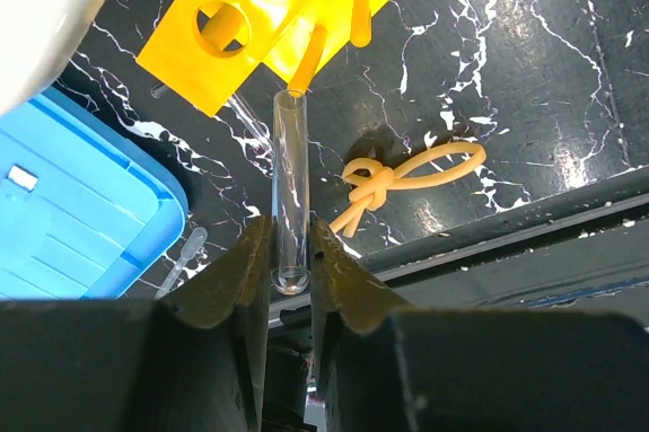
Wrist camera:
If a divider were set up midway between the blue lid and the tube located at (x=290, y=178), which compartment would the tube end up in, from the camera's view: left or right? right
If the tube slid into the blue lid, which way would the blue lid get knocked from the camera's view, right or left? left
